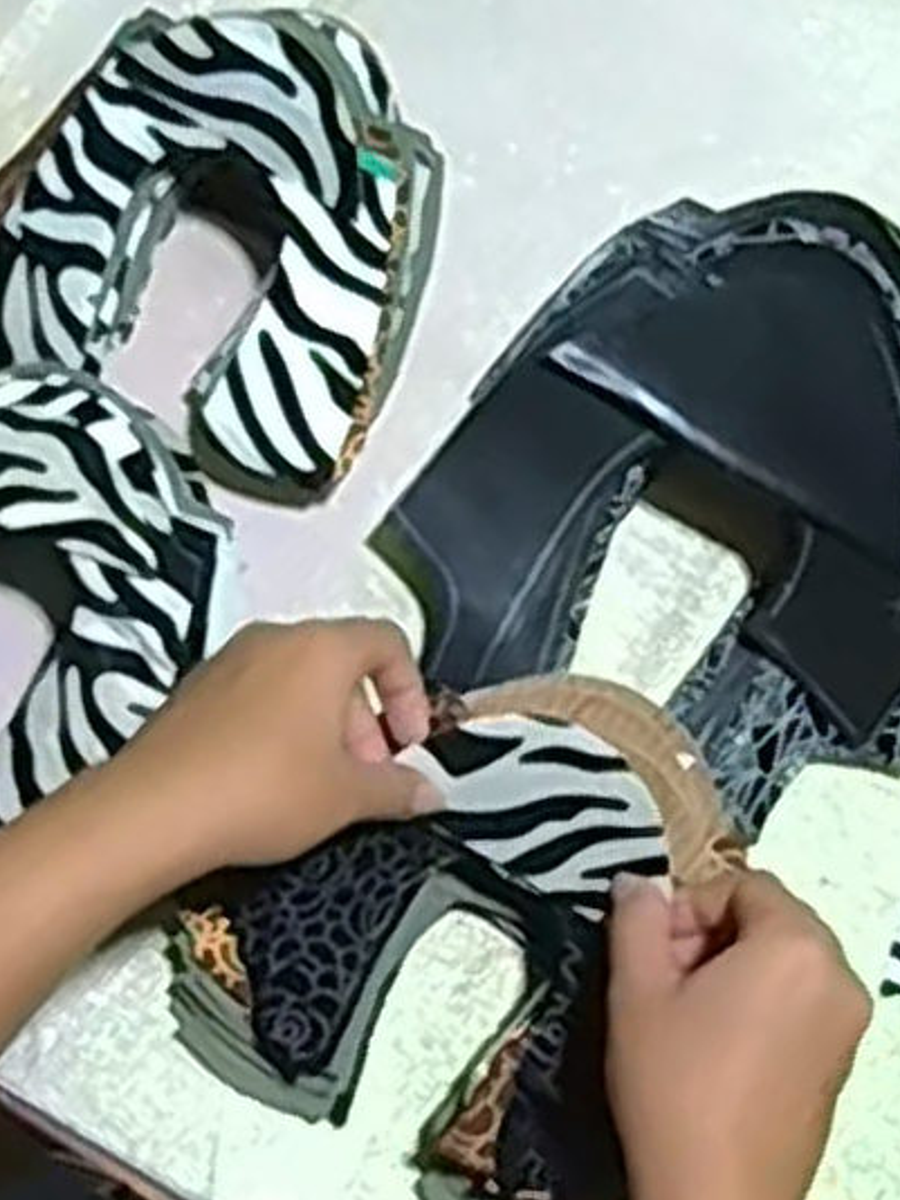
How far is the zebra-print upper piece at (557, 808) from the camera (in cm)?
53.8
